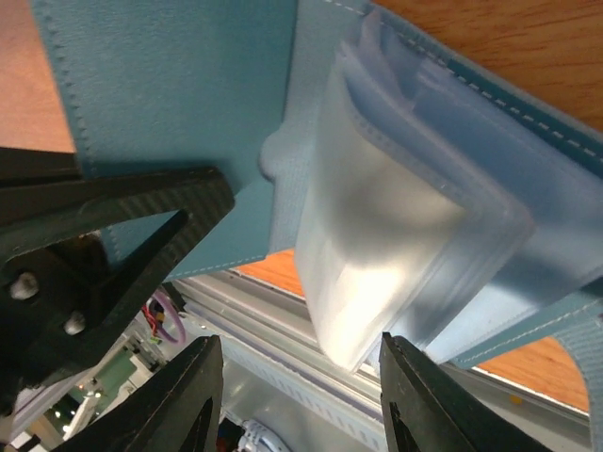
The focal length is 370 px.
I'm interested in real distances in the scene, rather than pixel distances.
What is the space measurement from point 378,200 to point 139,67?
66mm

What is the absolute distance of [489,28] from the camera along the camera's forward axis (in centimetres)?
7.5

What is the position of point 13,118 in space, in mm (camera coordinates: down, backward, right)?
(-107, -372, -289)

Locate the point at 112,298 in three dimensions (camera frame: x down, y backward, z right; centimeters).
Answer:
(2.5, -12.2, -6.2)

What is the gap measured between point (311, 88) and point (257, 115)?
0.057 ft

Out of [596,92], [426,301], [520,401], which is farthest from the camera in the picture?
[520,401]

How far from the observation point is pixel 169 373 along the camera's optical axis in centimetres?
7.1

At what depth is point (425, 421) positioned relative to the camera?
2.61 inches

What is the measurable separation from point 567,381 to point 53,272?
17.0cm

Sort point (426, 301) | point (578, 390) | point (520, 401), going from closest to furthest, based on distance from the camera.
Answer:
point (426, 301) < point (578, 390) < point (520, 401)

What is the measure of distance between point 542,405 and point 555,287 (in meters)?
0.114

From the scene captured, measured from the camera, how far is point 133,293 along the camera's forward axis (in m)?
0.121

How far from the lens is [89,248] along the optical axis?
0.439 feet

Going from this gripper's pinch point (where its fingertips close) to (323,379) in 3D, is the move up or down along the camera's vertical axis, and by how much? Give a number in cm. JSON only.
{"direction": "down", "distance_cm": 7.9}

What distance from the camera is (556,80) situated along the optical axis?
0.241ft

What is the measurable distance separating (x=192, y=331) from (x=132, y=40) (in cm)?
38.8

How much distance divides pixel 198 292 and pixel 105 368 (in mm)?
1127

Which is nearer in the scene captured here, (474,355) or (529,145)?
(529,145)

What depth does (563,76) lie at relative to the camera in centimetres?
7.2

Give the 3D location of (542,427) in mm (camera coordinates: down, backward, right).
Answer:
(88, -158, 105)

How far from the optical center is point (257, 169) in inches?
4.92

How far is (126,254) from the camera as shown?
12.5cm

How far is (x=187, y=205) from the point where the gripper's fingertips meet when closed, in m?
0.056

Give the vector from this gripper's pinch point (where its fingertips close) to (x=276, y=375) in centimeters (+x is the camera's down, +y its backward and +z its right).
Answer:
(10.2, -23.5, -2.1)

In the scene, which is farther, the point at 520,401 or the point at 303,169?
the point at 520,401

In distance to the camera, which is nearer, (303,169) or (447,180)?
(447,180)

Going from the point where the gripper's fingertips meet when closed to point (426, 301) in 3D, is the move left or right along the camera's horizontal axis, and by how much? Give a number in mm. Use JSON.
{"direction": "right", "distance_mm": 31}
